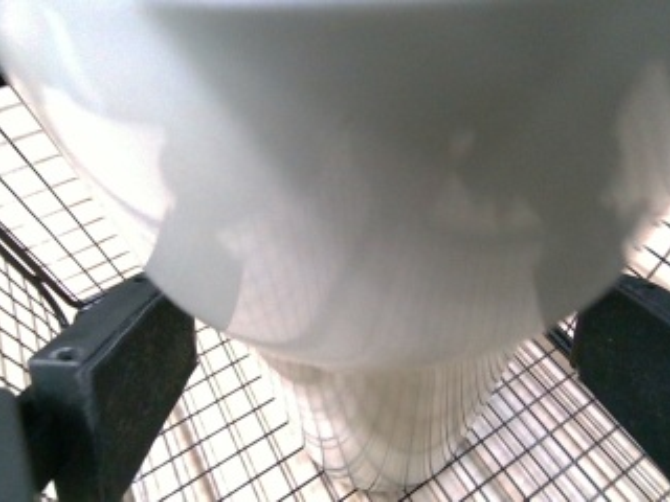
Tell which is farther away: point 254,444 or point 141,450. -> point 254,444
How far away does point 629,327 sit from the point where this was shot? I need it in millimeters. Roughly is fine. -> about 76 mm
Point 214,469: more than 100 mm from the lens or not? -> yes
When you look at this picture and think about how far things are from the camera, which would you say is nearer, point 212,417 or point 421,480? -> point 421,480
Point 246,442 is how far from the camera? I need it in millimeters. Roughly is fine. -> about 201 mm
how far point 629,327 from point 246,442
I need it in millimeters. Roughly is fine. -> about 169 mm
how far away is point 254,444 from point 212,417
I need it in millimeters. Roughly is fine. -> about 24 mm
